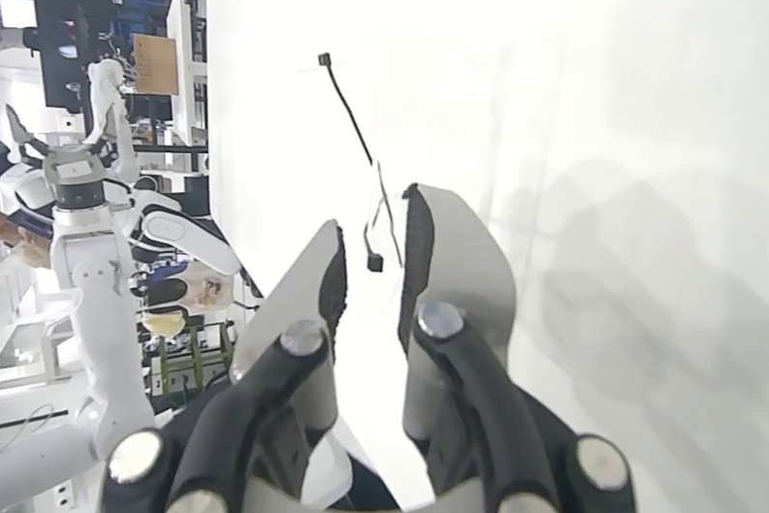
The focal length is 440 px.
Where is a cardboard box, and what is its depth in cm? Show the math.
Pixel: (153, 51)
Opposite edges: (154, 36), (157, 93)
Apparent size = sqrt((157 - 154)^2 + (93 - 36)^2) = 57 px
Physical size: about 22.8 cm
Distance from the camera = focal length * physical size / apparent size = 440 * 22.8 / 57 = 176.0 cm
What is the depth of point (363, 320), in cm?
25.4
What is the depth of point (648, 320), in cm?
10.2
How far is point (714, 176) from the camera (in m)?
0.09
